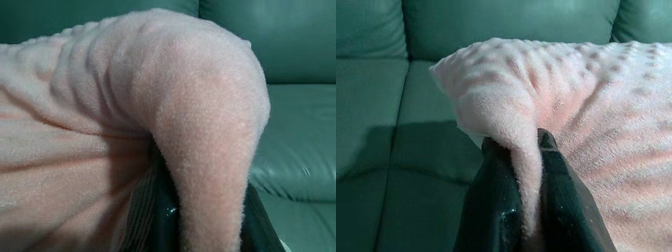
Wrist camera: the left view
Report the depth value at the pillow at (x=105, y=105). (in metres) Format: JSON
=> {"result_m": 0.097}
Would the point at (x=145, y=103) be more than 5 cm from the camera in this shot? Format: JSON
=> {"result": true}
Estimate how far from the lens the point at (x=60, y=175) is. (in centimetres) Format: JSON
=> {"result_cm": 9.9}
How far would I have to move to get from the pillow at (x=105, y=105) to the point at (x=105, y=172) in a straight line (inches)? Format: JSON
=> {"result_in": 1.2}
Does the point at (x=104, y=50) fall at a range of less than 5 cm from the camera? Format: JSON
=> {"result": false}
